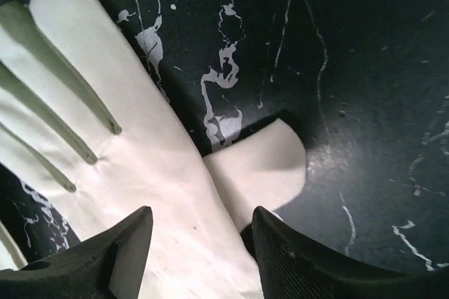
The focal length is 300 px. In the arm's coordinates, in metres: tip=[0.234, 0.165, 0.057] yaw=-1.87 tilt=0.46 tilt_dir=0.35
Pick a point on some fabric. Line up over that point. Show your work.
Fabric: at (76, 118)
Where the gripper would land: (220, 180)
Gap right in the image ≈ -0.091 m
Gap up in the image ≈ 0.031 m
Image right, in the arm's axes = (cos(yaw), sin(yaw)) = (cos(-1.87), sin(-1.87)) = (-0.295, -0.956)
Image up, in the arm's axes = (-sin(yaw), cos(yaw)) = (0.956, -0.295)
Move = gap right * image right + gap up * image up = -0.091 * (-0.295, -0.956) + 0.031 * (0.956, -0.295) = (0.056, 0.078) m
New position = tip + move = (0.234, 0.165) + (0.056, 0.078) = (0.290, 0.243) m
Distance to move = sqrt(0.056^2 + 0.078^2) = 0.096 m
Lined up before the move (within 0.02 m)? 0.096 >= 0.02, so no
